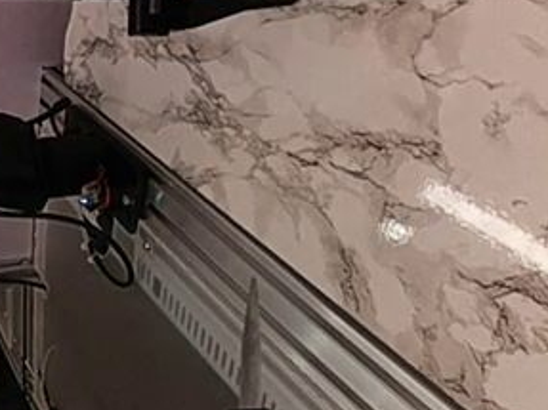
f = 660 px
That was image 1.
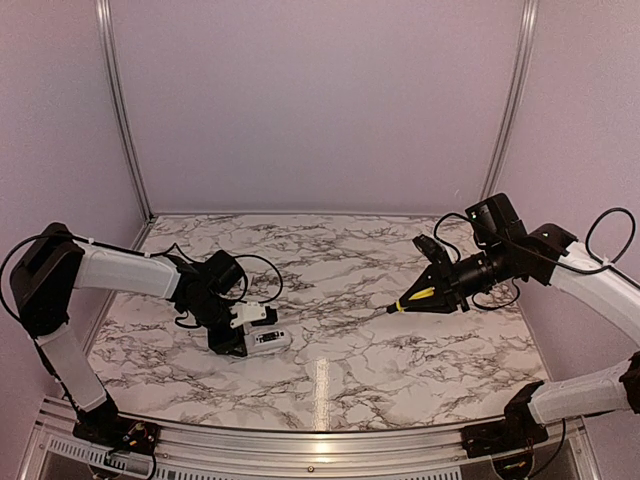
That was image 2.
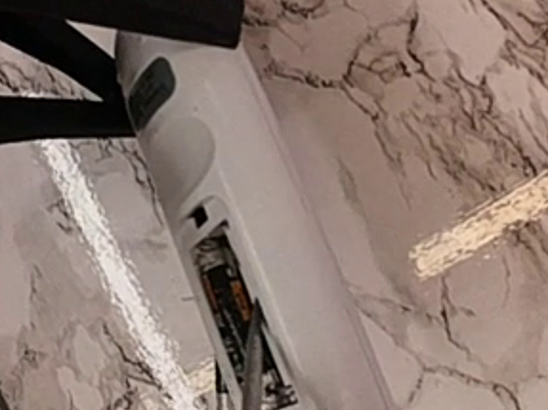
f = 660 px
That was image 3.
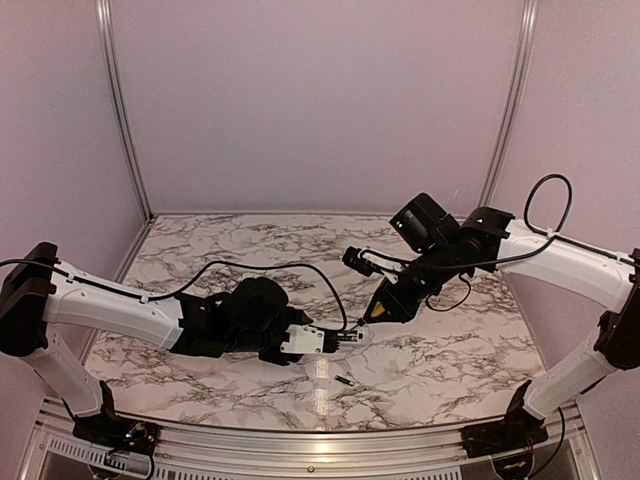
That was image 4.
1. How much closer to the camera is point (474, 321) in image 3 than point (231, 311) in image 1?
24.9 centimetres
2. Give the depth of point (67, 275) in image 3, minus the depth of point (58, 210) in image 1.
-49.0 centimetres
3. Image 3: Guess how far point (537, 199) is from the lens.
approximately 25.4 centimetres
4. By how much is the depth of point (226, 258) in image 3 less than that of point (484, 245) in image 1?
16.9 centimetres
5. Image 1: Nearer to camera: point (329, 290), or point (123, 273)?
point (329, 290)
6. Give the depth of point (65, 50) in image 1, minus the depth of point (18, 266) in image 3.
44.5 centimetres
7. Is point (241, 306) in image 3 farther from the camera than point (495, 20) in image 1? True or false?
false
